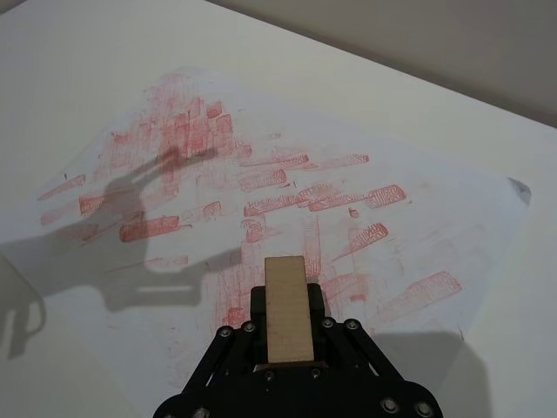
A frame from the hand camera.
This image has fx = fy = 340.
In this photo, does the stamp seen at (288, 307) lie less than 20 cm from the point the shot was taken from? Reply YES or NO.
YES
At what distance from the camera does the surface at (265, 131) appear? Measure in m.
0.220 m
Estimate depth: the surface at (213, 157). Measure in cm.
22.4 cm
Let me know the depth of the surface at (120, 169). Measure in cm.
24.7 cm
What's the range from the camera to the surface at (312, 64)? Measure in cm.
23.4 cm
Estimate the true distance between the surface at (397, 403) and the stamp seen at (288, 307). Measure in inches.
2.4 in
